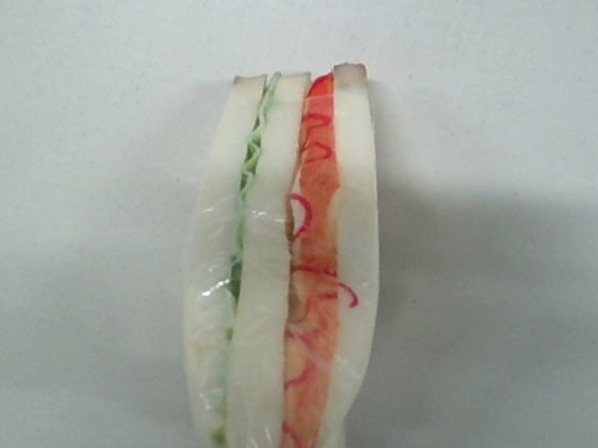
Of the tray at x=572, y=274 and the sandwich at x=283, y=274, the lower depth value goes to the sandwich.
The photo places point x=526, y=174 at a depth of 21 cm.
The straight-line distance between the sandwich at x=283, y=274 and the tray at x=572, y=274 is 13 cm.
